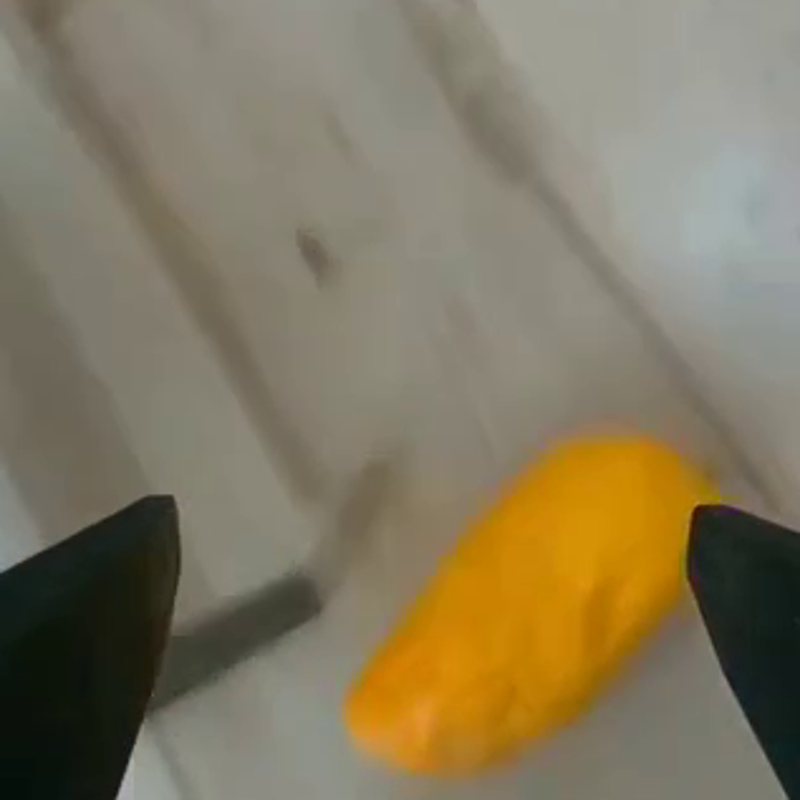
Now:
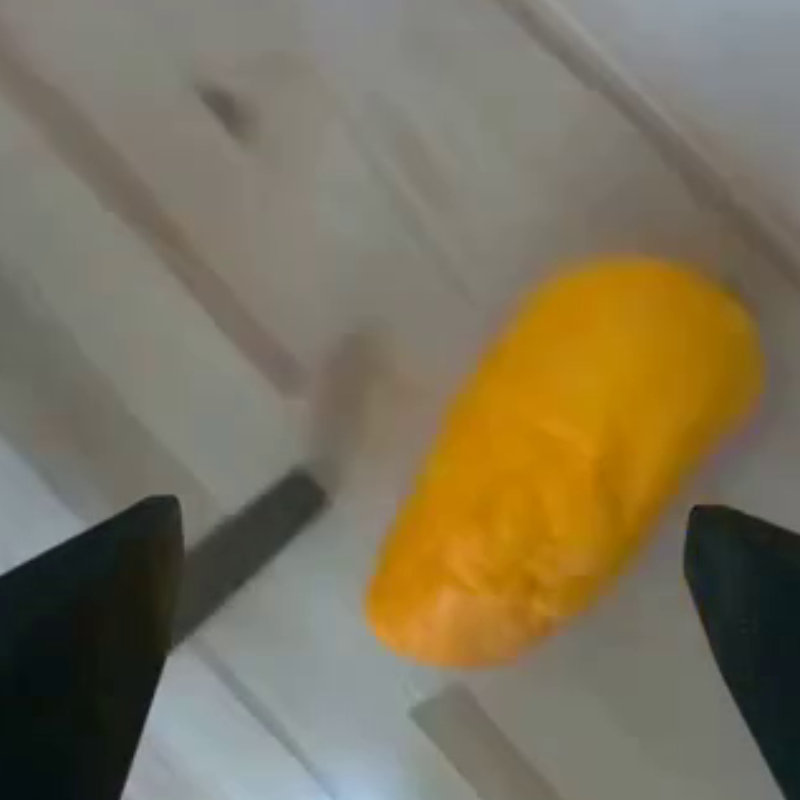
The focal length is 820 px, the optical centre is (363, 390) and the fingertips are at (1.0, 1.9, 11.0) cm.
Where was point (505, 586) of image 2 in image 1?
[487, 698]
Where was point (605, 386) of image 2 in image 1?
[598, 535]
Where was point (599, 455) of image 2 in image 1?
[589, 589]
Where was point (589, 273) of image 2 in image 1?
[593, 442]
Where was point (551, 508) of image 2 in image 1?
[541, 632]
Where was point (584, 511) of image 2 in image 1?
[570, 636]
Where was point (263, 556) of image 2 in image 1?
[243, 652]
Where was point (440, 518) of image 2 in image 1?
[438, 628]
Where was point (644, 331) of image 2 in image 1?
[638, 492]
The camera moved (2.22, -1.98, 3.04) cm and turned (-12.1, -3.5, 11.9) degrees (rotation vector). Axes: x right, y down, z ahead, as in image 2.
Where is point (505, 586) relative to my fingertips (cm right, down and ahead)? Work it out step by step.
Match in image 1: (487, 698)
Lens distortion: small
Corrected for the turn = (487, 698) rotated by (12.1, 3.5, -11.9) degrees = (572, 481)
Parallax in y = 481 - 586 = -105 px
Pixels from centre = 481 - 390 = 91 px
Depth = (focal length * move down - pixels from centre * move ahead) / parallax = (820 * (-1.98) - 91 * 3.04) / (-105) = (-1623.6 - 276.64) / (-105) = -1900.24 / (-105) = 18.1 cm
Right of the camera = (x - centre x) * depth / focal length = (505 - 363) * 18.1 / 820 = 3.1 cm
Down from the camera = (y - centre y) * depth / focal length = (586 - 390) * 18.1 / 820 = 4.3 cm
From the fingertips = (right, down, depth) - fingertips = (3.1, 4.3, 18.1) - (1.0, 1.9, 11.0) = (2.1, 2.4, 7.1) cm
Would the fingertips close on that exact spot? no
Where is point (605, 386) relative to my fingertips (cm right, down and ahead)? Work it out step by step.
Match in image 1: (598, 535)
Lens distortion: small
Corrected for the turn = (598, 535) rotated by (12.1, 3.5, -11.9) degrees = (658, 305)
Parallax in y = 305 - 386 = -81 px
Pixels from centre = 305 - 390 = -85 px
Depth = (focal length * move down - pixels from centre * move ahead) / parallax = (820 * (-1.98) - (-85) * 3.04) / (-81) = (-1623.6 - (-258.4)) / (-81) = -1365.2 / (-81) = 16.9 cm
Right of the camera = (x - centre x) * depth / focal length = (605 - 363) * 16.9 / 820 = 5.0 cm
Down from the camera = (y - centre y) * depth / focal length = (386 - 390) * 16.9 / 820 = -0.1 cm
From the fingertips = (right, down, depth) - fingertips = (5.0, -0.1, 16.9) - (1.0, 1.9, 11.0) = (4.0, -2.0, 5.9) cm
Would the fingertips close on that exact spot? no
